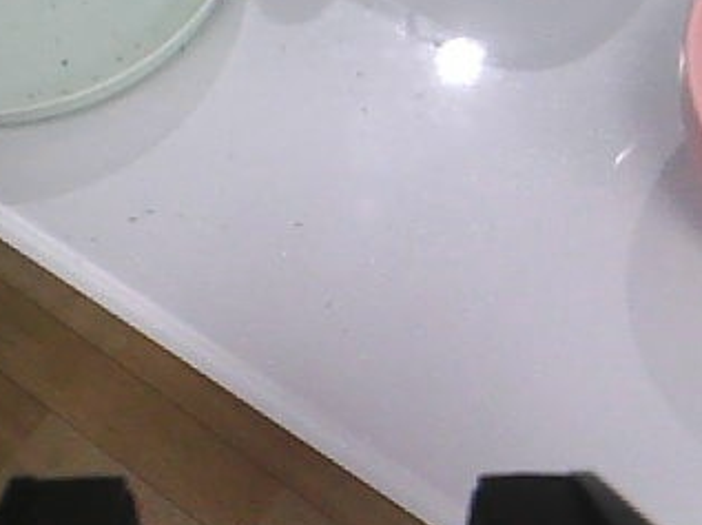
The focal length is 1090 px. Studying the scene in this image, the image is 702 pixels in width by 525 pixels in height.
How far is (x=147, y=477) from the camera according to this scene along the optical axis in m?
1.10

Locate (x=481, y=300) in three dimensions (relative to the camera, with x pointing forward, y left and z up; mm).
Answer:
(356, -42, -12)

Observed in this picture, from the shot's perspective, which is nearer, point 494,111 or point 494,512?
point 494,512

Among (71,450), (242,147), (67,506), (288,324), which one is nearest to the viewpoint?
(67,506)

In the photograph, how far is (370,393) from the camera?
0.34 m

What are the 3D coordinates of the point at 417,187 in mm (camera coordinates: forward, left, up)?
(372, -22, 26)

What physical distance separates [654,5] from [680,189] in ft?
0.24

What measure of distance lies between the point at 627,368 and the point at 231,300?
12.7 centimetres

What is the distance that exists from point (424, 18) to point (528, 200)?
8.0 cm

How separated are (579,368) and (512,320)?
0.03m

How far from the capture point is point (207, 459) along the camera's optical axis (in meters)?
1.11

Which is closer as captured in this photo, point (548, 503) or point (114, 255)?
point (548, 503)

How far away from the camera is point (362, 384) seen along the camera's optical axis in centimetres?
34.5

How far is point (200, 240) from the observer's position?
0.36 meters

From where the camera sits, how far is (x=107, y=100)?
384 millimetres

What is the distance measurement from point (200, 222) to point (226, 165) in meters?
0.02

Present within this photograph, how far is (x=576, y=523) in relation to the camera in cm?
10.4

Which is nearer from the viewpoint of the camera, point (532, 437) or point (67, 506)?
point (67, 506)

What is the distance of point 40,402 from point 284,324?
0.85 m

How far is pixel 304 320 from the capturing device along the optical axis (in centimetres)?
35.3

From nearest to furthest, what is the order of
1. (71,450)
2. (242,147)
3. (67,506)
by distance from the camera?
1. (67,506)
2. (242,147)
3. (71,450)

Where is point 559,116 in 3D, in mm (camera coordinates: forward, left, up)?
(383, -72, 51)

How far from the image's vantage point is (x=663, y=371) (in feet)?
1.14
